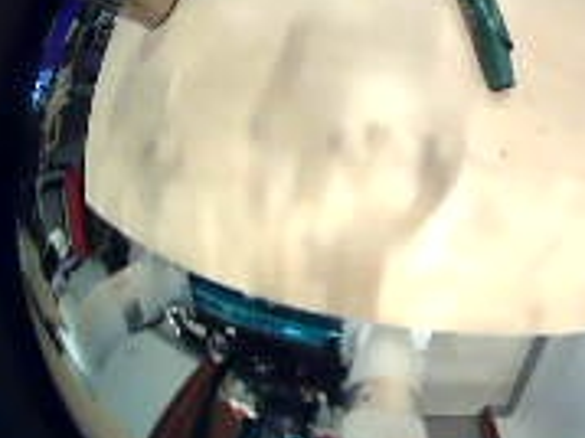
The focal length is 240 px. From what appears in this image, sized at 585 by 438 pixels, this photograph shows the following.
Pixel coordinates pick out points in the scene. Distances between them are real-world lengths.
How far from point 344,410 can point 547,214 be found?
1.117 feet

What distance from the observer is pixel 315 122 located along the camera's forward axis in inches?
11.59

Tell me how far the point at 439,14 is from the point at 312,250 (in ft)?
1.09

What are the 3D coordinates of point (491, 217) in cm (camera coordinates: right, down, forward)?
(22.2, 0.2, 22.0)

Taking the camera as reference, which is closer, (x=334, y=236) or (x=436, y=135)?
(x=436, y=135)

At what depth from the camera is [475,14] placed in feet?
0.54

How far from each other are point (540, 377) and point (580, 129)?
1221 mm

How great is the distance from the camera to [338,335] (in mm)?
391

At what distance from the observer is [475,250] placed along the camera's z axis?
9.36 inches

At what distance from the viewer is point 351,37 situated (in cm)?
25.7

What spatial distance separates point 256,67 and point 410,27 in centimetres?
20.1

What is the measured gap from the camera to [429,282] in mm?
273

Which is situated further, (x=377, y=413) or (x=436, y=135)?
(x=436, y=135)

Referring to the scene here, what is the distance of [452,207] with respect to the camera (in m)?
0.24

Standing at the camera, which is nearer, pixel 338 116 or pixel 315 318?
pixel 338 116

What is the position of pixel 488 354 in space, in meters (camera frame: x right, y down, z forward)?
(0.793, 0.689, 0.818)

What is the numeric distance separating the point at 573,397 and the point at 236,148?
1.28 metres

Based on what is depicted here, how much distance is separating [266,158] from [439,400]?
1426mm

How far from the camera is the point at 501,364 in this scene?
799 millimetres

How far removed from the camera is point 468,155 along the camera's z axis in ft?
0.72

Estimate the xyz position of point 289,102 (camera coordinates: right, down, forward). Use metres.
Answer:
(-0.014, -0.137, 0.306)
